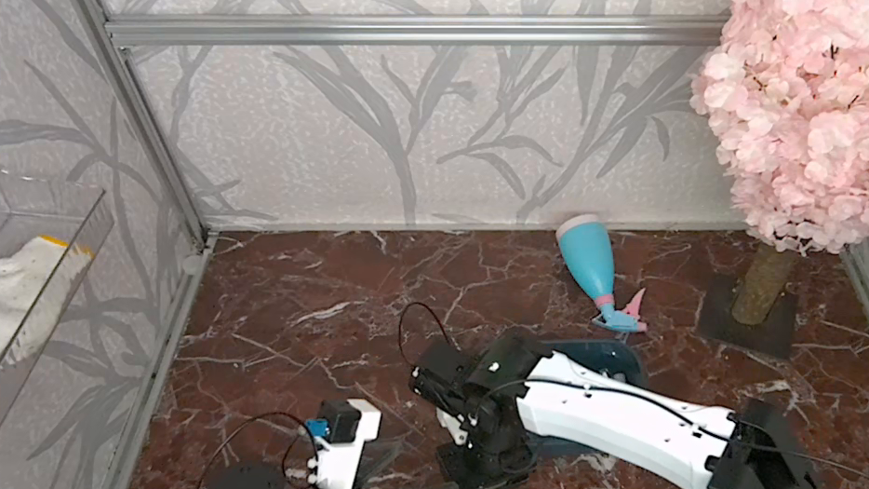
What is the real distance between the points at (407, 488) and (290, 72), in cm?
63.4
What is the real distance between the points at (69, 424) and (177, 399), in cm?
14.1
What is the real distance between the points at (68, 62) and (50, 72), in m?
0.04
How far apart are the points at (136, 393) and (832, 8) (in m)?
1.06
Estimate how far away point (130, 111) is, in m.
1.03
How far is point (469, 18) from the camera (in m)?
0.97
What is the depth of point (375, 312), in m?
1.12
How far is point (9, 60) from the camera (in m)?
0.80
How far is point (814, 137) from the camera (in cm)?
66.6
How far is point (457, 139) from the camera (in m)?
1.13
